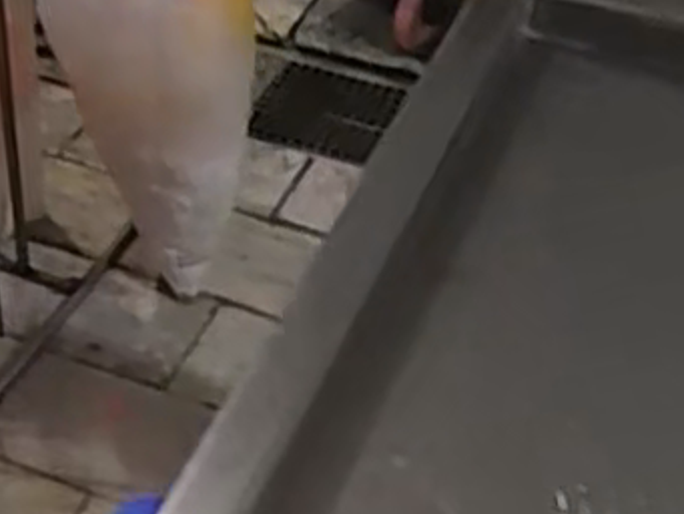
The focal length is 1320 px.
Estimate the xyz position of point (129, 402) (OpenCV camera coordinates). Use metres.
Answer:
(-0.295, 0.201, 1.817)

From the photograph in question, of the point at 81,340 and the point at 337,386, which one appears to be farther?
the point at 81,340

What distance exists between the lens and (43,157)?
2.238m

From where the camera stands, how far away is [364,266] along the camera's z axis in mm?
786

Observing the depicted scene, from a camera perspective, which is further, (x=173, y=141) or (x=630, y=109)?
(x=173, y=141)

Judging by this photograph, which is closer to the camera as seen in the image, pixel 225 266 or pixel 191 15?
pixel 191 15

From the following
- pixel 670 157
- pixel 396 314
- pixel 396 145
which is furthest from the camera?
pixel 670 157

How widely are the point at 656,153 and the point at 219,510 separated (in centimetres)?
47.9

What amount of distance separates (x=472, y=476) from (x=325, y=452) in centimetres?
8.3

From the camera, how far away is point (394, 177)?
84.8 centimetres

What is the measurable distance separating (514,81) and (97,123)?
1.008m

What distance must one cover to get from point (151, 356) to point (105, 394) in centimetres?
8.8

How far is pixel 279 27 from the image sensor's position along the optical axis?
2.600 m

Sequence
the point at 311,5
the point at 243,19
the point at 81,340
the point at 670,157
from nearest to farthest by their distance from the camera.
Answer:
the point at 670,157
the point at 243,19
the point at 81,340
the point at 311,5

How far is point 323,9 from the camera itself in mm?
2584

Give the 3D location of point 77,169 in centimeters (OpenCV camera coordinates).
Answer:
(-45.7, -15.1, 225.2)

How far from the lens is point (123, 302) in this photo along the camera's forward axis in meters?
2.000

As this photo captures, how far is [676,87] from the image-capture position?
1.025m

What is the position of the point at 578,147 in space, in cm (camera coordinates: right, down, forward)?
(17.1, -7.9, 97.0)

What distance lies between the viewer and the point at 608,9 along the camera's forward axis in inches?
41.45

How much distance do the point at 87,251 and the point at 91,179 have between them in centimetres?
26.2

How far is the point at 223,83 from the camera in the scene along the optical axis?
166.6 centimetres

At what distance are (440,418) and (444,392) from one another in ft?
0.063
